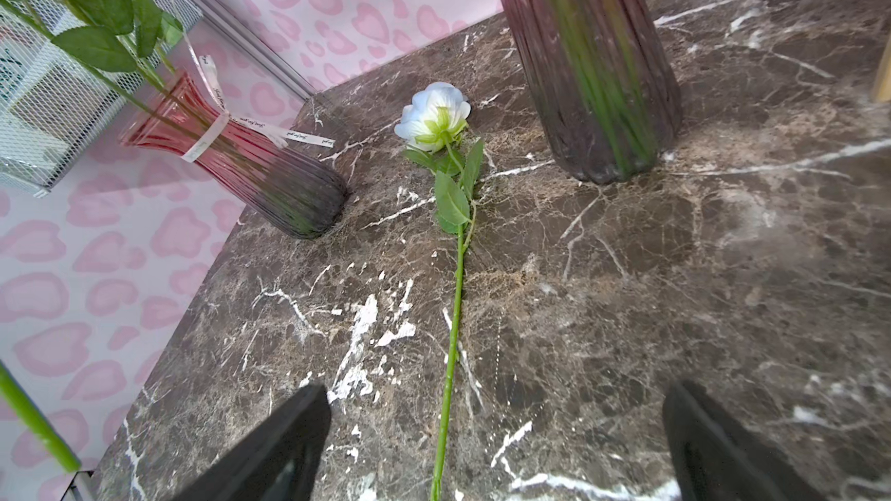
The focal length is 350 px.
Query: In the left-right direction, how far is the stem at 460,263 from the fingers? Measure in cm. Positive means right.
Result: -2.9
